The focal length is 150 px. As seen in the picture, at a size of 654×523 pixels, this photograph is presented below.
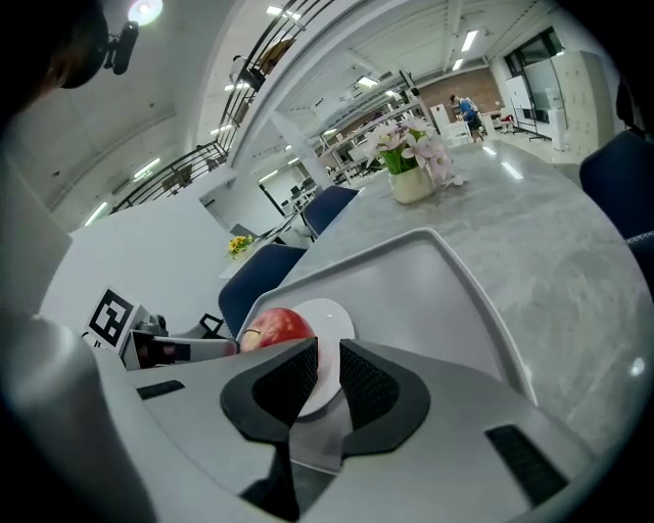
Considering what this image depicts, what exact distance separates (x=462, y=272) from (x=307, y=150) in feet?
10.261

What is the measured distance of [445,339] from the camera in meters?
0.111

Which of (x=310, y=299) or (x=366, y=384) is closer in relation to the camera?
(x=366, y=384)

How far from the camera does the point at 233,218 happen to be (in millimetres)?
4277

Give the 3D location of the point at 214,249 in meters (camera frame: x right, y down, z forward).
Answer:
(-1.868, -0.257, 2.194)

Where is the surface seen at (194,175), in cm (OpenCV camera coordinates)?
(-350.6, -237.5, 296.1)

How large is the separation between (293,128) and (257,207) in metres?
3.308

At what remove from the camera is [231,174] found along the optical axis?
11.532 feet

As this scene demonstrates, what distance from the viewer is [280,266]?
521 mm

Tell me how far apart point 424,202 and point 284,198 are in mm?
6430

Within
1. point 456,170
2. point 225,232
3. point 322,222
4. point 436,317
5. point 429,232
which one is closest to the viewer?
point 436,317

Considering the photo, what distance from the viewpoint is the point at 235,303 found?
0.420 meters

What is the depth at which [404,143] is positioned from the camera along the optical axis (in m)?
0.250

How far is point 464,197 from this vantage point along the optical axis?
23.6cm

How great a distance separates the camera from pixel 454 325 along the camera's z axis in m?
0.113

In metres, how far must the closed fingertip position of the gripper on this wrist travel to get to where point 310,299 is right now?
0.161

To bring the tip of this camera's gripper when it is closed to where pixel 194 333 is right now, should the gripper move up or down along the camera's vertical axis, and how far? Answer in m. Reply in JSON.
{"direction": "down", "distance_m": 0.513}

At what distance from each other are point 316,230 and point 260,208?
529.1cm

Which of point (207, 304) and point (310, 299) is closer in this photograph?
point (310, 299)

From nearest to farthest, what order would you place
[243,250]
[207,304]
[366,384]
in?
[366,384]
[243,250]
[207,304]

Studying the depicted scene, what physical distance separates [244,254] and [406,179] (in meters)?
1.061

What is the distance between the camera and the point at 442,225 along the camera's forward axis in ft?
0.738

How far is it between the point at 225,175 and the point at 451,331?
504.2 centimetres

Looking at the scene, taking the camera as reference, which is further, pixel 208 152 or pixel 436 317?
pixel 208 152

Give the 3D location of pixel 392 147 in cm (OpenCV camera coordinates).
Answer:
(13.9, -25.3, 27.0)

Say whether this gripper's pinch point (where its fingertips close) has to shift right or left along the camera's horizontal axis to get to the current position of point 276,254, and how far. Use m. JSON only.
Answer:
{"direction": "left", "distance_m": 0.178}

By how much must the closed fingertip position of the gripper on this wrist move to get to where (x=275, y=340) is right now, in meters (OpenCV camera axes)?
(-0.040, 0.014, 0.019)
